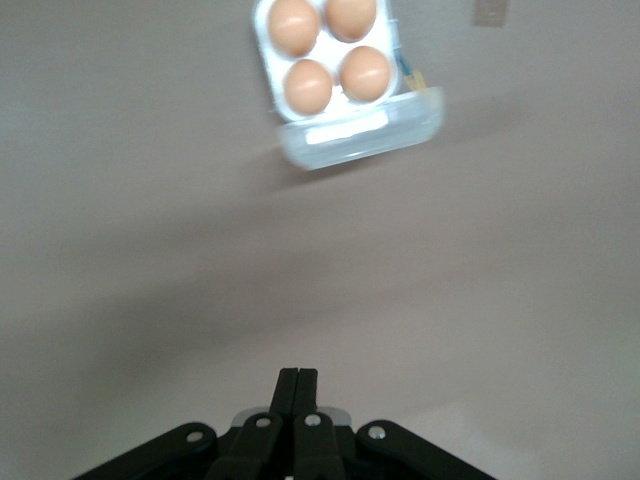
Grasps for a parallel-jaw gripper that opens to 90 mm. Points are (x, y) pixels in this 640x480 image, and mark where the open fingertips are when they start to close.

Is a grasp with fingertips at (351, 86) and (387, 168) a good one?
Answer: Yes

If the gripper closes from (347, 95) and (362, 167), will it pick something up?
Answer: Yes

